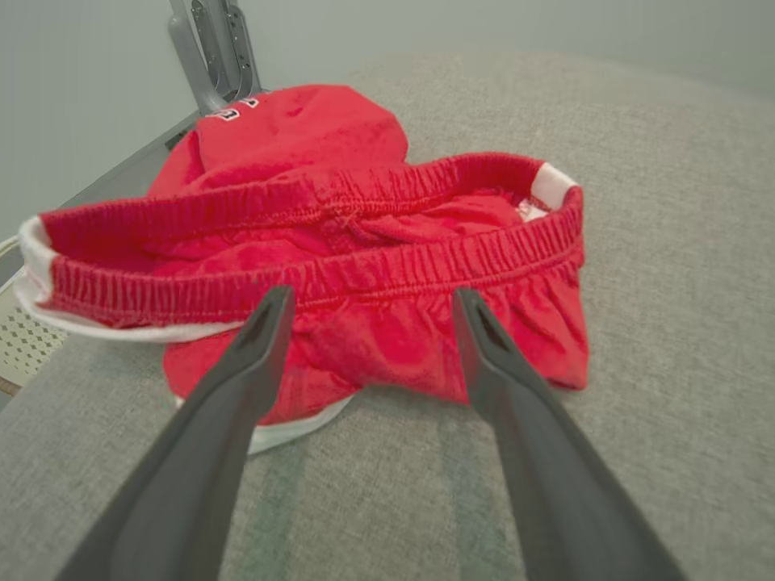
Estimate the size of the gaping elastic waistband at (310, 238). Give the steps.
Physical span: about 18.5 cm
Edges: (31, 278), (581, 201)
Span in the image = sqrt((581 - 31)^2 + (278 - 201)^2) = 555 px
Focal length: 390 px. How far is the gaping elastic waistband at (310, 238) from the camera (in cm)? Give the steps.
Depth = focal length * physical span / span in the image = 390 * 18.5 / 555 = 13.0 cm
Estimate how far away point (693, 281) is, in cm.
15.3
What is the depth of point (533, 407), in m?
0.07
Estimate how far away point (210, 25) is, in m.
0.79
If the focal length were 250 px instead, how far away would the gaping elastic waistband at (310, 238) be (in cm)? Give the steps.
Depth = focal length * physical span / span in the image = 250 * 18.5 / 555 = 8.3 cm
